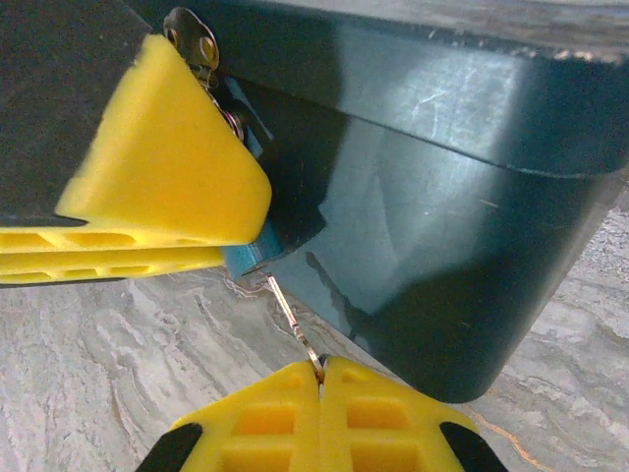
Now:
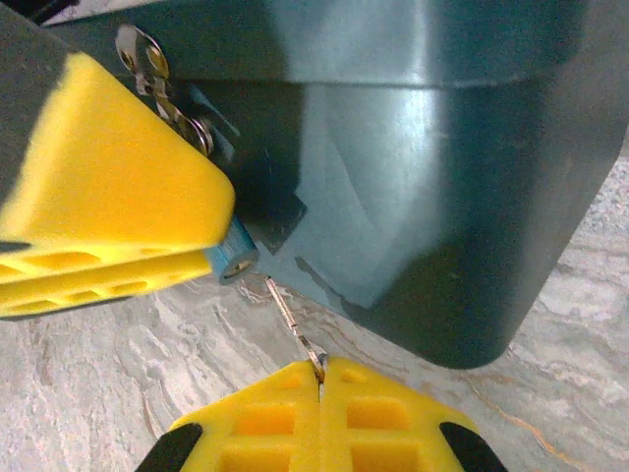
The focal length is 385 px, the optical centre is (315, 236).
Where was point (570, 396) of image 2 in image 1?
[544, 408]
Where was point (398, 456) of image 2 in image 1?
on the gripper
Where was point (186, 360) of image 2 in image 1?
[163, 350]
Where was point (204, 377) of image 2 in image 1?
[183, 369]
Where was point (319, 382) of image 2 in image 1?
on the gripper
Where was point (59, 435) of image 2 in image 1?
[6, 422]
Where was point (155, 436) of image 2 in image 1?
[125, 427]
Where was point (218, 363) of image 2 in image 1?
[199, 356]
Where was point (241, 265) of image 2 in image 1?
moved
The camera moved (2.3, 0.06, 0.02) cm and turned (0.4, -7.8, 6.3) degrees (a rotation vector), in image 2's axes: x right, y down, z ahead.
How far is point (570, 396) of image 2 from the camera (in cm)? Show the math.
Same point in image 1: (544, 408)
Lens distortion: small
Without the rotation = (544, 408) rotated by (-0.4, 7.8, -6.3) degrees = (643, 397)
Shift in x = 643 - 570 = 73 px
Pixels from centre = 643 - 315 = 328 px
Depth = (focal length · move right - pixels from centre · move ahead) / shift = (385 · 2.3 - 328 · 0.02) / 73 = (885.5 - 6.56) / 73 = 878.94 / 73 = 12.0 cm
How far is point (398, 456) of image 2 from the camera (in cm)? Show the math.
Same point in image 1: it moves with the camera, so can't triangulate
Depth ≈ 6.0 cm
